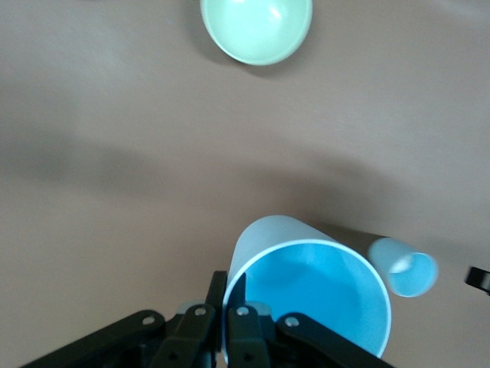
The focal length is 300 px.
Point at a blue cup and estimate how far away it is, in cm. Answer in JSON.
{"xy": [298, 270], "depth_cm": 21.4}
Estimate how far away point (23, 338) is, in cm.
49.9
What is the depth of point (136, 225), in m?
0.472
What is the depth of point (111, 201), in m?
0.458
